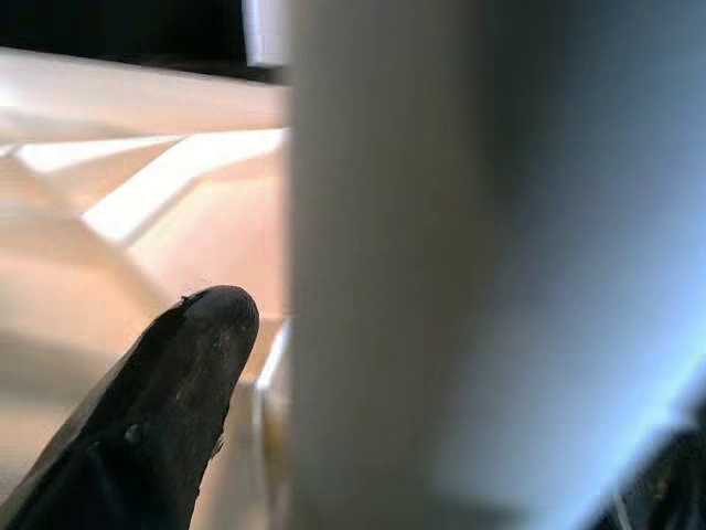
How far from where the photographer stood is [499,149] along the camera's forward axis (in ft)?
0.35

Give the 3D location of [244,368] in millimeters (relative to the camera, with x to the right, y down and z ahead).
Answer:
(-25, 25, 102)

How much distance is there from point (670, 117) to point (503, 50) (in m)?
0.04

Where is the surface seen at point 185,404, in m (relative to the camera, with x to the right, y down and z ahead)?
(-0.026, 0.022, 0.068)

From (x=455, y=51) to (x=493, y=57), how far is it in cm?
1.1

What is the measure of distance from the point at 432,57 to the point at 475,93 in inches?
0.78

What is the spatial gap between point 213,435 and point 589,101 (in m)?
0.10

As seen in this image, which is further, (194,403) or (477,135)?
(477,135)

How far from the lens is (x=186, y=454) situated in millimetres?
68

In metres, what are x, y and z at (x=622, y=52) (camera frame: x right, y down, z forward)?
(0.048, -0.037, 0.080)

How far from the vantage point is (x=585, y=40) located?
0.08 metres

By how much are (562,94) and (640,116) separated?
15mm

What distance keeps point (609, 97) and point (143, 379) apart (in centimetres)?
9.7

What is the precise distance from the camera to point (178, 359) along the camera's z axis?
70 millimetres

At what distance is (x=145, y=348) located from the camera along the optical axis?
0.231 feet

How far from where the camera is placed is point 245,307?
97mm

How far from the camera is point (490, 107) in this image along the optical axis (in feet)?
0.33

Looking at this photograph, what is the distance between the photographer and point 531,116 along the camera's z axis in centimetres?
9.6

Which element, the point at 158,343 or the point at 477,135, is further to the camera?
the point at 477,135

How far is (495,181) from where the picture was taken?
0.11m
